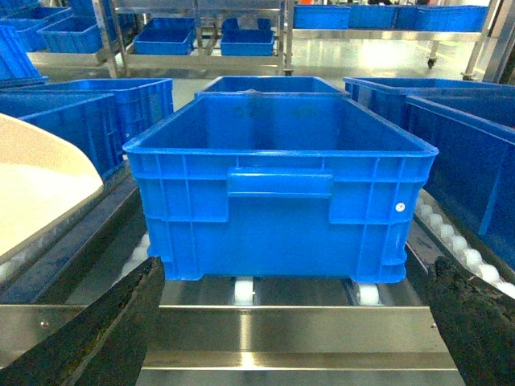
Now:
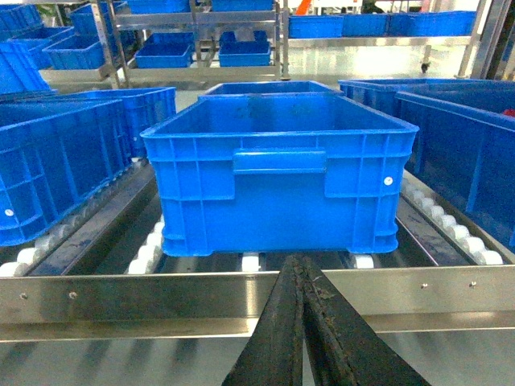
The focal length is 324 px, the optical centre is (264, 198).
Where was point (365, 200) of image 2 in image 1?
[374, 227]
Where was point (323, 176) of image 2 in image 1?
[328, 200]
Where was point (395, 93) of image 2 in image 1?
[406, 97]
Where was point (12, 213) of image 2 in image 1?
out of view
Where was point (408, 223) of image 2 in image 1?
[417, 249]
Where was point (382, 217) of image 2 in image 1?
[391, 246]
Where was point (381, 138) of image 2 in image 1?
[396, 162]
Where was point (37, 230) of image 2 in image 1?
hidden
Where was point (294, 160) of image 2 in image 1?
[297, 183]
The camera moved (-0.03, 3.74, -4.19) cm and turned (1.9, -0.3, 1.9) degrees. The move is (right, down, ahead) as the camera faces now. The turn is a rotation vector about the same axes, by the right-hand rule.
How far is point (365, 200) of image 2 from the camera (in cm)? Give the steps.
In image 1: (374, 227)
Lens distortion: small
Corrected for the turn = (374, 227) rotated by (-1.9, 0.3, -1.9) degrees = (377, 234)
Shift in y = 234 - 200 = 34 px
Pixels from centre = 234 - 198 = 36 px
Depth = (focal length * move down - pixels from centre * move ahead) / shift = (324 * 3.74 - 36 * (-4.19)) / 34 = (1211.76 - (-150.84)) / 34 = 1362.6 / 34 = 40.1 cm
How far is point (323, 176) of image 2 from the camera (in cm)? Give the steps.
In image 1: (328, 200)
Lens distortion: small
Corrected for the turn = (328, 200) rotated by (-1.9, 0.3, -1.9) degrees = (330, 209)
Shift in y = 209 - 176 = 33 px
Pixels from centre = 209 - 198 = 11 px
Depth = (focal length * move down - pixels from centre * move ahead) / shift = (324 * 3.74 - 11 * (-4.19)) / 33 = (1211.76 - (-46.09)) / 33 = 1257.85 / 33 = 38.1 cm
